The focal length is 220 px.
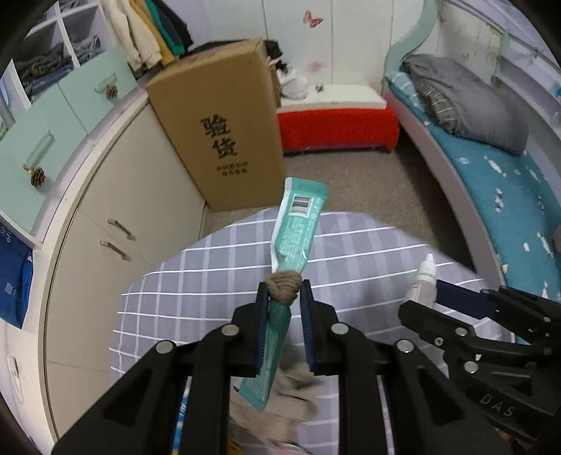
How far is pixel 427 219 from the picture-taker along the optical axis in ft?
3.351

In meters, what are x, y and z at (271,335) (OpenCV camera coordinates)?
(-0.006, 0.057, 0.112)

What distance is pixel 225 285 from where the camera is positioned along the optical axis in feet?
0.857

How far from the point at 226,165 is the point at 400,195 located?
0.977 m

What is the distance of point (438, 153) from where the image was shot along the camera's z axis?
2.563 feet

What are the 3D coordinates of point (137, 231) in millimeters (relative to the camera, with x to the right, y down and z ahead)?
(-469, -8, 584)

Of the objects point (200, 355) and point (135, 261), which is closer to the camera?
point (200, 355)

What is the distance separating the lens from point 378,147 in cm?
133.4

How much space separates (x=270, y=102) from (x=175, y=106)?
35.5cm

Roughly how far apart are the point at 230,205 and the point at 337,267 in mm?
993

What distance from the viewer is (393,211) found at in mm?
1075

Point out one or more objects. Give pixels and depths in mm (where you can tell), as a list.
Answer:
- brown knot (283, 288): 115 mm
- round table (195, 279): 269 mm
- bed (491, 164)
- long teal wrapper (292, 241): 133 mm
- red bench (336, 130): 1135 mm
- tall cardboard box (224, 139): 791 mm

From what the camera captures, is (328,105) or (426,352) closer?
(426,352)

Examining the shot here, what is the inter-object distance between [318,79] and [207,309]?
57.79 inches

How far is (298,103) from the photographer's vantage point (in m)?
1.032

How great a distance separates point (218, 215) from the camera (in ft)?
3.902

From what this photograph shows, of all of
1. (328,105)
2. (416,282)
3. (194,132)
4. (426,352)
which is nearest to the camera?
(416,282)

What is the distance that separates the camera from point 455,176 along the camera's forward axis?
68.6 cm
